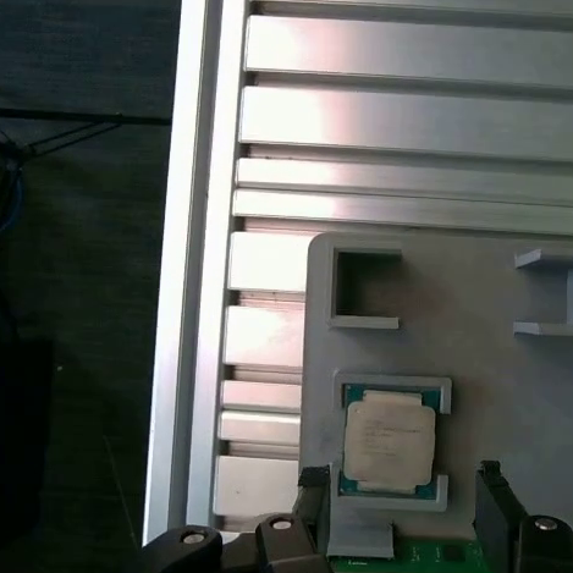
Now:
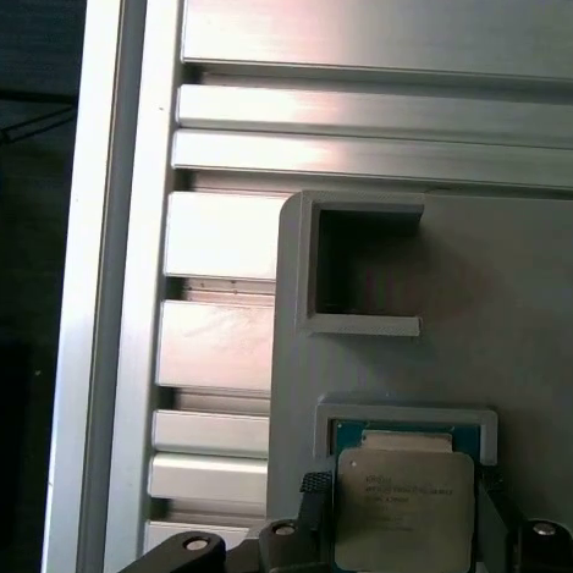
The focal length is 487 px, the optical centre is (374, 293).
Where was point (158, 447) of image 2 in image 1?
[225, 406]
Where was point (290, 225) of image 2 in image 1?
[315, 257]
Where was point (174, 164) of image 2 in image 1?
[234, 213]
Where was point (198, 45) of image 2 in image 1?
[250, 131]
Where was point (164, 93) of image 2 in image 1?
[228, 165]
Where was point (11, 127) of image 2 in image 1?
[37, 142]
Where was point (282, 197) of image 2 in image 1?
[308, 235]
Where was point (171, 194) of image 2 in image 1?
[232, 234]
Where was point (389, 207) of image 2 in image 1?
[379, 250]
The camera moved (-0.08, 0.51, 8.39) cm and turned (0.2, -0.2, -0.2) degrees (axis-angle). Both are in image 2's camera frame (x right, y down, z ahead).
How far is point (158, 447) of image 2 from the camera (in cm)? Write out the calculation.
Same point in image 1: (225, 406)
Lens distortion: small
Without the rotation = (225, 406) rotated by (-0.2, 0.2, 0.2) degrees = (226, 407)
Disparity in x = 226 − 158 = 68 px
Pixels from centre = 226 − 374 = -148 px
Depth = (focal length × move right − pixels from centre × move ahead) / disparity = (487 × (-0.08) − (-148) × 8.39) / 68 = (-38.96 − (-1241.72)) / 68 = 1202.76 / 68 = 17.7 cm
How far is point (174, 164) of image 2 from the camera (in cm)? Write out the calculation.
Same point in image 1: (234, 213)
Lens distortion: small
Without the rotation = (234, 213) rotated by (-0.2, 0.2, 0.2) degrees = (236, 214)
Disparity in x = 236 − 174 = 62 px
Pixels from centre = 236 − 374 = -138 px
Depth = (focal length × move right − pixels from centre × move ahead) / disparity = (487 × (-0.08) − (-138) × 8.39) / 62 = (-38.96 − (-1157.82)) / 62 = 1118.86 / 62 = 18.0 cm
